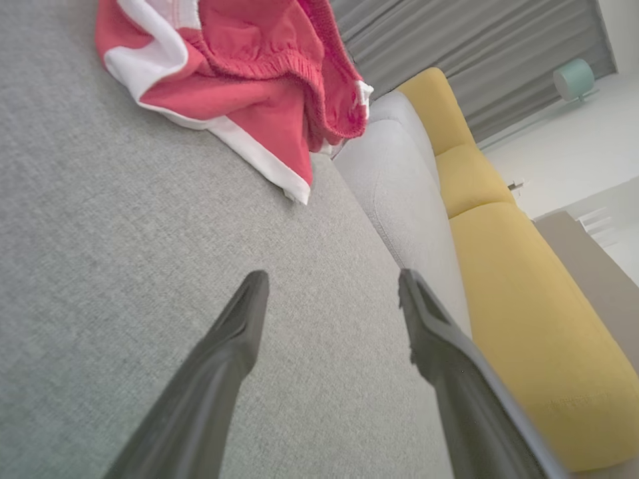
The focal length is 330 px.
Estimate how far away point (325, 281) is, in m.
0.255
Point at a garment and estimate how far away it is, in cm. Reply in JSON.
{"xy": [235, 65], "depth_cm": 20.1}
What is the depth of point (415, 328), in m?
0.088
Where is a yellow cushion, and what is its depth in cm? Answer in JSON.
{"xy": [542, 338], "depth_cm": 86.0}
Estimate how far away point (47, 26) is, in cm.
14.7
